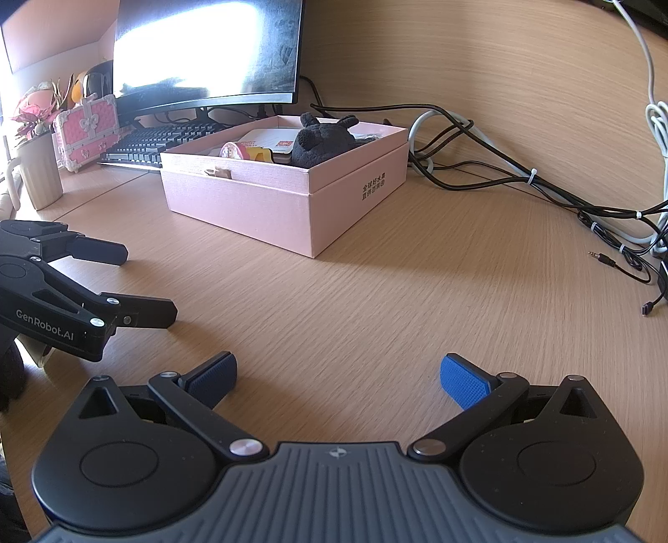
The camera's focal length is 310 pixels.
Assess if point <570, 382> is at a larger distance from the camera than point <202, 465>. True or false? True.
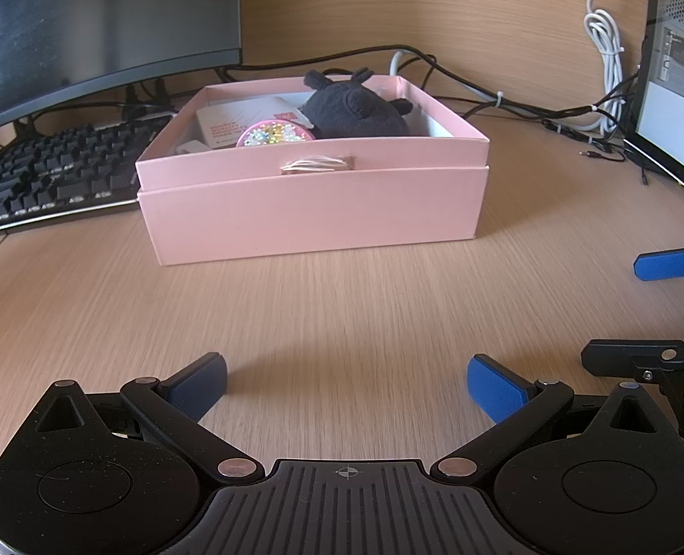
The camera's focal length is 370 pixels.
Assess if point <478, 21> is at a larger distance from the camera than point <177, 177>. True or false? True.
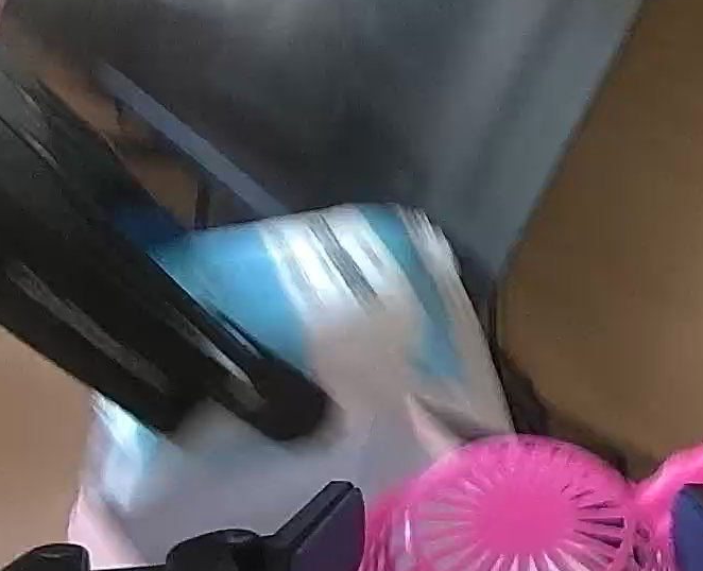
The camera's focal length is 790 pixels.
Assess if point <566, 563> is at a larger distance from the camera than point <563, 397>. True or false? False.
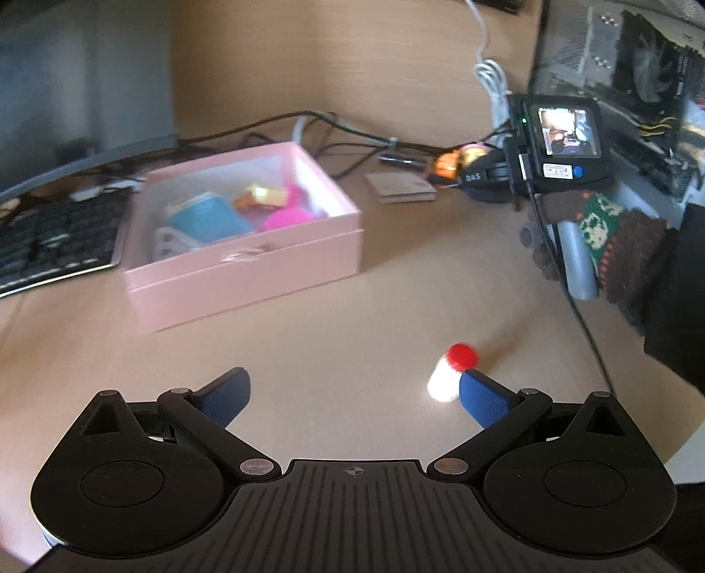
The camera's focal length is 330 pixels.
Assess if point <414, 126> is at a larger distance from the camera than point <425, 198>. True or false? True.
